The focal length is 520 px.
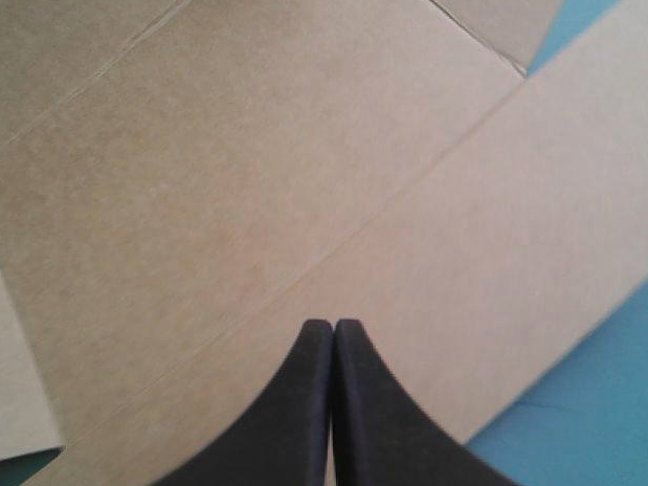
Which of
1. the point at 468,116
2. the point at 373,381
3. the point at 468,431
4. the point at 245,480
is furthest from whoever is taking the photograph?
the point at 468,116

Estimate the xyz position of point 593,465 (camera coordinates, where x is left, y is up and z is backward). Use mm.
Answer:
(-113, -93, -222)

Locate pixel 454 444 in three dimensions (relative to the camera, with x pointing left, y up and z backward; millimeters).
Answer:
(-18, -28, -74)

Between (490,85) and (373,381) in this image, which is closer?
(373,381)

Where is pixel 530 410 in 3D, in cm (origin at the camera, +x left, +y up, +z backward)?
(-9.1, -7.4, -23.3)

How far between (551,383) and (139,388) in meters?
0.190

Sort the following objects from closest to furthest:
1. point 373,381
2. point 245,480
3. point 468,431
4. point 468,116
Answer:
point 245,480, point 373,381, point 468,431, point 468,116

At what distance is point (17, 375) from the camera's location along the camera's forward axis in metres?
0.252

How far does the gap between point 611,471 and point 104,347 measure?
236 mm

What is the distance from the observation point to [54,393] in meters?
0.249

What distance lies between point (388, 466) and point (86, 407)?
0.220 meters

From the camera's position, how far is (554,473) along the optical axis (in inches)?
8.69

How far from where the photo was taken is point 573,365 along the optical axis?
0.242 meters

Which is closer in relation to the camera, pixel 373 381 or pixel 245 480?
pixel 245 480

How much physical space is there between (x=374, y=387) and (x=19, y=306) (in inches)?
9.68

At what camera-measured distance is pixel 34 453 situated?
239 mm

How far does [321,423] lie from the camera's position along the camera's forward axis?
0.080 m

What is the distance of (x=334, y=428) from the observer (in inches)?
4.06

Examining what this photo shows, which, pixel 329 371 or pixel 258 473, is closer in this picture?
pixel 258 473

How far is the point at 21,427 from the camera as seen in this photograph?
0.240 metres

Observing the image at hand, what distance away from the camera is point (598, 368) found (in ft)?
0.790

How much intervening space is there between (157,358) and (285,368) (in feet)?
0.590
